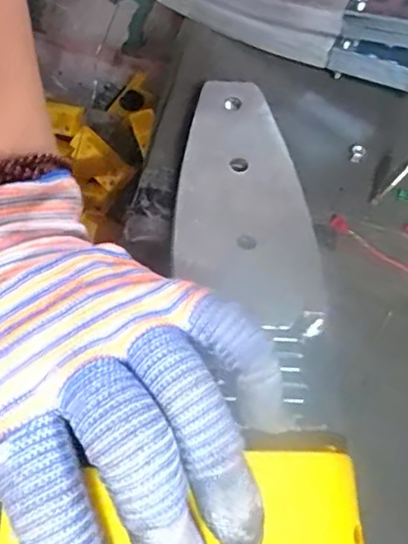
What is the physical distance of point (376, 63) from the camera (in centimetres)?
30.1

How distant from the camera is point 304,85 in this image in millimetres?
322

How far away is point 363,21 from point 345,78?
0.170ft

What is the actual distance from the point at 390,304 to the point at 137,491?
0.533 ft

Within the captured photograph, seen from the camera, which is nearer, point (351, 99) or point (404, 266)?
point (404, 266)

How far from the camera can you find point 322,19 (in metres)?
0.28

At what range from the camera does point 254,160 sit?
0.26 meters

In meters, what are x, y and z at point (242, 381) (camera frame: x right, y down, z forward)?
(0.012, 0.034, 0.195)

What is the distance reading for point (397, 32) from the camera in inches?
10.78

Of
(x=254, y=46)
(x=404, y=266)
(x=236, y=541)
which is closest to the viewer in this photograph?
(x=236, y=541)

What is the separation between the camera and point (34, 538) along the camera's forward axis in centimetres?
15.8

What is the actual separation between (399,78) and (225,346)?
0.19m

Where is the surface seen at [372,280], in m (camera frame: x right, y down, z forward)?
(0.076, 0.003, 0.284)

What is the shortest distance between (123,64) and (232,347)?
3.873 ft

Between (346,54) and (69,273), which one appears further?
(346,54)

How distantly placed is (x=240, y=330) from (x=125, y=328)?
0.125ft

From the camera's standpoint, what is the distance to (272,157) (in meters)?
0.26

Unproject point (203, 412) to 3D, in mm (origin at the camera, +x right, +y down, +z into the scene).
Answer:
(-1, 39, 174)

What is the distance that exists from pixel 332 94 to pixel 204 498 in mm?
231

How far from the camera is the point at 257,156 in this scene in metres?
0.26

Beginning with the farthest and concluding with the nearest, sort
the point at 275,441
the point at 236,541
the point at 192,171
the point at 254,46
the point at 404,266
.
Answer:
the point at 254,46
the point at 404,266
the point at 192,171
the point at 275,441
the point at 236,541

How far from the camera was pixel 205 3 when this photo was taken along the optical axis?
1.043 feet

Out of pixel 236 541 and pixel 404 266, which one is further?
pixel 404 266
